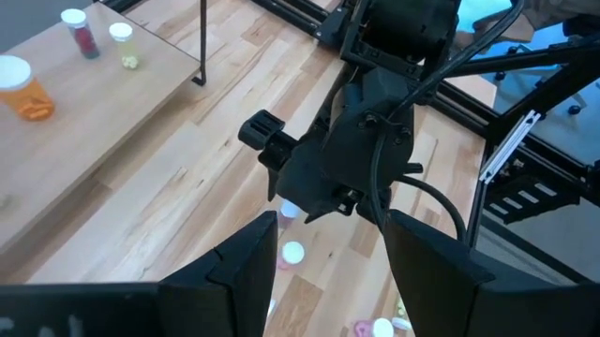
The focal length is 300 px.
The correct sideways move for the gripper to avoid the orange bottle @ (23, 95) is to the right.
Horizontal move in the image needed to bring the yellow bottle @ (119, 29) to the white round cap @ (15, 68): left.
Vertical direction of the yellow bottle @ (119, 29) from the orange bottle @ (23, 95) in the frame: up
Gripper direction (vertical, image) to get closer to the white round cap @ (15, 68): up.
